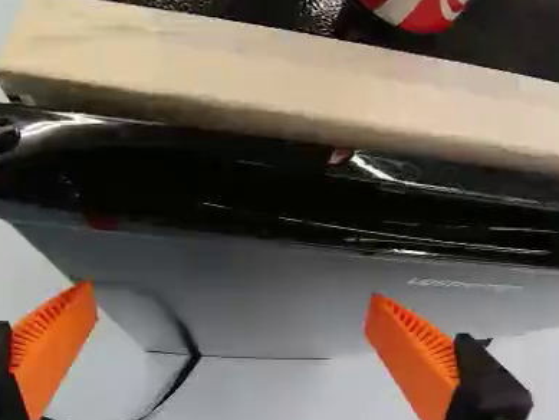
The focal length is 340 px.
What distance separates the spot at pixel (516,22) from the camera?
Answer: 23.8 centimeters
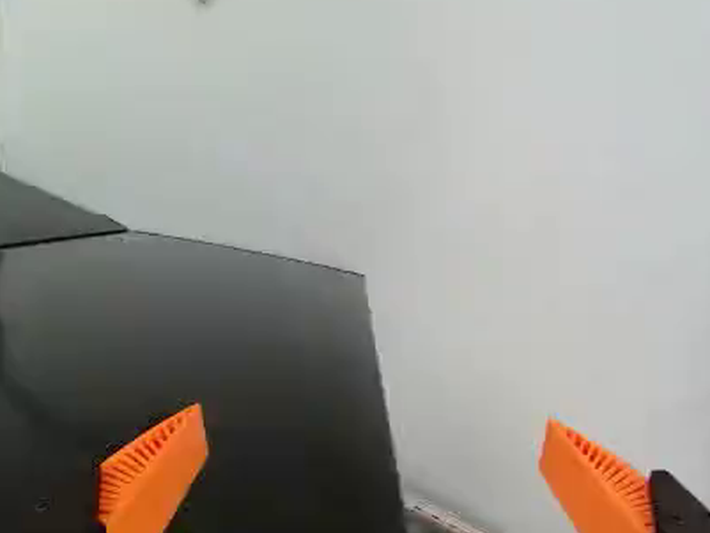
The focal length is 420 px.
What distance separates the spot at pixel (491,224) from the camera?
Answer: 92.3 centimeters
